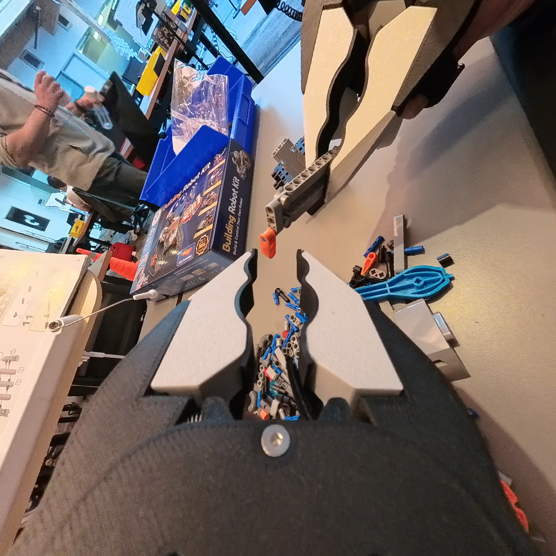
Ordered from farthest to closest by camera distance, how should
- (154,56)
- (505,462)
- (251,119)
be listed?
(154,56)
(251,119)
(505,462)

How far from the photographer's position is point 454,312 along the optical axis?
0.166 metres

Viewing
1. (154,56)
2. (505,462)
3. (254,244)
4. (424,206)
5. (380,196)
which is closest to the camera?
(505,462)

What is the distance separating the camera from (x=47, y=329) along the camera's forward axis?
22.5cm

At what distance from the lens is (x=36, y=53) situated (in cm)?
459.3

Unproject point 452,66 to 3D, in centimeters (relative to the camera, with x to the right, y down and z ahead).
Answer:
(9.8, -11.9, 13.1)

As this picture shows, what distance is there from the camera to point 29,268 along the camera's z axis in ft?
0.860

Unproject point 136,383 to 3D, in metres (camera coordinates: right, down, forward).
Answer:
(-0.039, 0.029, 0.064)

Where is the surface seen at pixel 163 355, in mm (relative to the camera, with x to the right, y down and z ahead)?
(-35, 24, 72)

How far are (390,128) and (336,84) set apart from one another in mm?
44

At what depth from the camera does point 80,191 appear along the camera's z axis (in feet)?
5.367

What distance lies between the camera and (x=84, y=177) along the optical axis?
1.472m

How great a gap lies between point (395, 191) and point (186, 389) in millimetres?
244

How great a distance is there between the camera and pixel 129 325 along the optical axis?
4.094 ft

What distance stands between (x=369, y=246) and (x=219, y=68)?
0.519 meters

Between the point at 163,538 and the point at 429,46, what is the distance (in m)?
0.195

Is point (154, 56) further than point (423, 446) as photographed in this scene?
Yes

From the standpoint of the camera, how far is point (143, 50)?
442.9 cm

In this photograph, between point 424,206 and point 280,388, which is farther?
point 280,388

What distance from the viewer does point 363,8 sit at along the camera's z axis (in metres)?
0.135

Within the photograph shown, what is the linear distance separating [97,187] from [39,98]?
0.487 metres

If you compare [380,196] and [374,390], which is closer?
[374,390]

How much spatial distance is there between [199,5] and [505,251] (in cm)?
159.0
